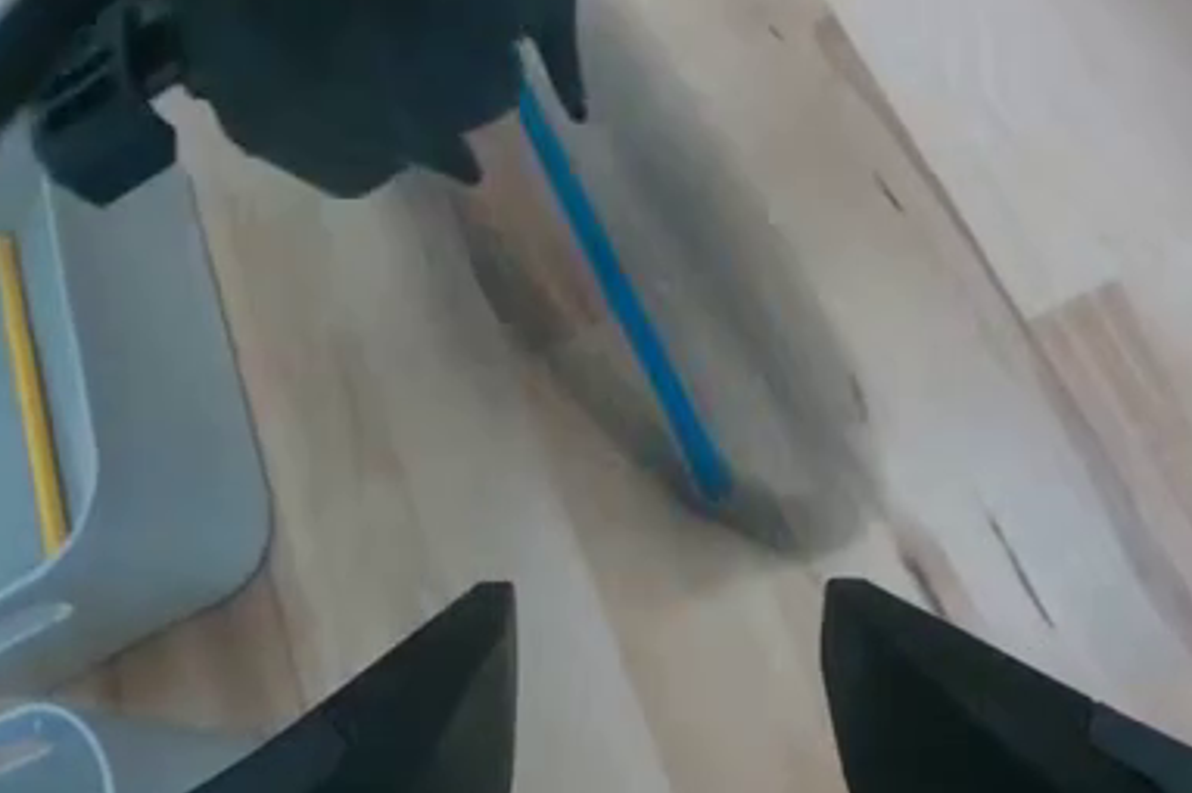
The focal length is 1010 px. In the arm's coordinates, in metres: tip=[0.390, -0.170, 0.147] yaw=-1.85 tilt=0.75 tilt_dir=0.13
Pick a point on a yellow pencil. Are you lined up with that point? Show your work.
Yellow pencil: pixel (32, 393)
Where the gripper would land if it went straight down: (836, 701)
Error right in the picture ~ -0.276 m
Error up in the picture ~ 0.113 m
Picture right, in the arm's axes = (cos(yaw), sin(yaw)) = (cos(-1.85), sin(-1.85)) = (-0.276, -0.961)
Picture up, in the arm's axes = (-sin(yaw), cos(yaw)) = (0.961, -0.276)
Move = error right * picture right + error up * picture up = -0.276 * (-0.276, -0.961) + 0.113 * (0.961, -0.276) = (0.185, 0.234) m
Goal = tip + move = (0.390, -0.170) + (0.185, 0.234) = (0.575, 0.064) m
Distance to move = sqrt(0.185**2 + 0.234**2) = 0.298 m
Lined up (within 0.02 m)? 0.298 >= 0.02, so no
